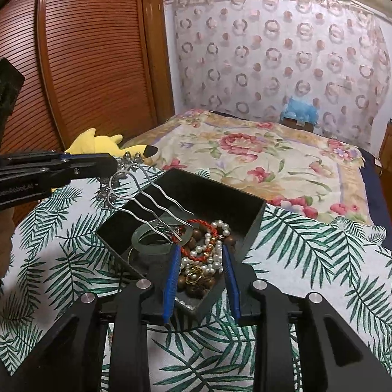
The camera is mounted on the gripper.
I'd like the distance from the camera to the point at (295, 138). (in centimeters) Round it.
The point at (295, 138) appears at a camera distance of 101 centimeters.
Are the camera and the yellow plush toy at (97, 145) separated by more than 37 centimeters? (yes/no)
Yes.
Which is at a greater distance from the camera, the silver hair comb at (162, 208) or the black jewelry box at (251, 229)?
Of the silver hair comb at (162, 208) and the black jewelry box at (251, 229), the more remote from the camera is the silver hair comb.
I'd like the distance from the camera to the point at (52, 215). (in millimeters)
Looking through the camera, the point at (52, 215) is about 283 millimeters away.
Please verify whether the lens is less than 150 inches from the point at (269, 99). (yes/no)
Yes.
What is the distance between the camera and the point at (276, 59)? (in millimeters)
In camera coordinates, the point at (276, 59) has a depth of 1319 millimeters.
